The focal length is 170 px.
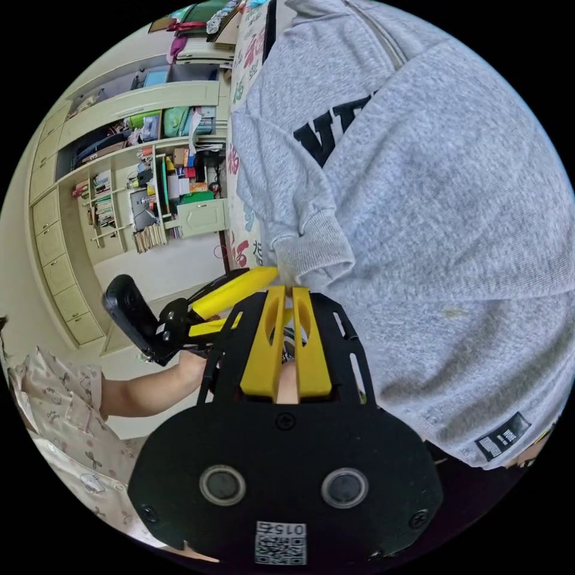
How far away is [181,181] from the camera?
6.041 ft

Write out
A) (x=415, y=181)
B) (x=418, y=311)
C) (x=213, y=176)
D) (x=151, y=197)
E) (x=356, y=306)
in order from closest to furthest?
1. (x=415, y=181)
2. (x=418, y=311)
3. (x=356, y=306)
4. (x=151, y=197)
5. (x=213, y=176)

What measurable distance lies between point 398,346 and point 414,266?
0.361ft

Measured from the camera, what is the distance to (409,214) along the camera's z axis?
136 mm

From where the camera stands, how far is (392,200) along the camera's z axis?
0.14 meters

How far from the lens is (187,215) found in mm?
1900

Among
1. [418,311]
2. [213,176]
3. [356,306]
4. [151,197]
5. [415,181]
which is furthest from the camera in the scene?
[213,176]

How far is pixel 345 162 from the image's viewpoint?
158mm

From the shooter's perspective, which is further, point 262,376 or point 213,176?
point 213,176

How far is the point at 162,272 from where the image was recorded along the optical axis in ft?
8.14

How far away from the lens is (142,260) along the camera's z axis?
84.31 inches

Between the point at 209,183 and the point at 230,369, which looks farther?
the point at 209,183

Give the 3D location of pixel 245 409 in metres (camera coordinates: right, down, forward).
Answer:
(-0.015, 0.039, 0.047)

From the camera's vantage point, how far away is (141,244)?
1685mm

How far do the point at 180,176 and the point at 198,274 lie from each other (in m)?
1.79

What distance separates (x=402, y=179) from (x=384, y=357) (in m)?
0.23

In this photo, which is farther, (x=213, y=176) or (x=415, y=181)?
(x=213, y=176)

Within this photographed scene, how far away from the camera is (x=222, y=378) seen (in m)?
0.06

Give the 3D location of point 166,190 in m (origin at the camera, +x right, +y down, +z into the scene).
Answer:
(-1.607, -1.323, 1.608)

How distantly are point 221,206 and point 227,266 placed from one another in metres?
1.37

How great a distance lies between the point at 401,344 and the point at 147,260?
329.8 cm

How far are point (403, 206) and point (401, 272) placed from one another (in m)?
0.07

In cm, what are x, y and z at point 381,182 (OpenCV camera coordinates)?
(9.7, -11.7, 14.1)
